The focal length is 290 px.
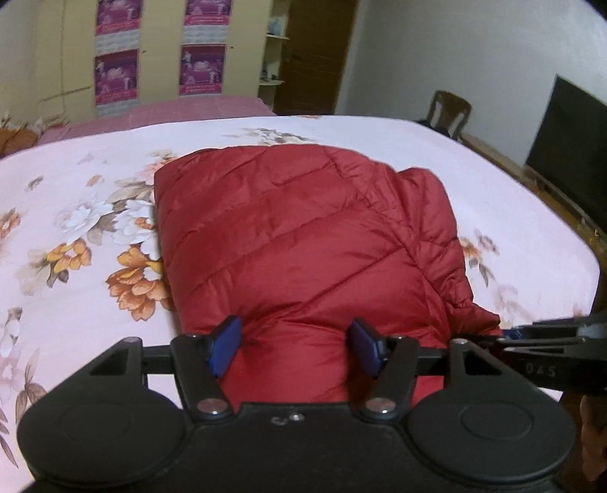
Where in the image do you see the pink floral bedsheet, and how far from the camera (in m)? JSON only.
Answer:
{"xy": [70, 235], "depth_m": 0.242}

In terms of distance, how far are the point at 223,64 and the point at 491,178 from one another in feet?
7.431

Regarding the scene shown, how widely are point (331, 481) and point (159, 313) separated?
19.7 centimetres

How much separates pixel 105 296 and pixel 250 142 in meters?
0.398

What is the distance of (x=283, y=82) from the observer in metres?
2.651

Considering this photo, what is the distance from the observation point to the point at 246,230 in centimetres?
17.1

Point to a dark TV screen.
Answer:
[572,150]

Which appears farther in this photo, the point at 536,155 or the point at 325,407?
the point at 536,155

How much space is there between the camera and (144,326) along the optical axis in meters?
0.186

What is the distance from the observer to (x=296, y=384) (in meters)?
0.120

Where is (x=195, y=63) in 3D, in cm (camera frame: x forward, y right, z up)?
(189.8, -88.9, 153.9)

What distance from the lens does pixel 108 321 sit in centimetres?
17.9

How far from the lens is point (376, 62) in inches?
100.32

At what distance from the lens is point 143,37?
1.524 m

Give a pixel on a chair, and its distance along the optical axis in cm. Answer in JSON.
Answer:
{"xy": [449, 112], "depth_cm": 200.3}

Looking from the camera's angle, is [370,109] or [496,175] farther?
[370,109]

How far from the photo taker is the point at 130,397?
55 mm

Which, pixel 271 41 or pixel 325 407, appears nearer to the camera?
pixel 325 407

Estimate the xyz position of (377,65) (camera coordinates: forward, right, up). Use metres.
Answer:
(2.547, 0.798, 1.957)

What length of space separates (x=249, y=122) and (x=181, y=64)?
193.8cm

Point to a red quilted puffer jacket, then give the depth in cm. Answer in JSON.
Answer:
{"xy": [304, 242], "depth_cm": 16.3}
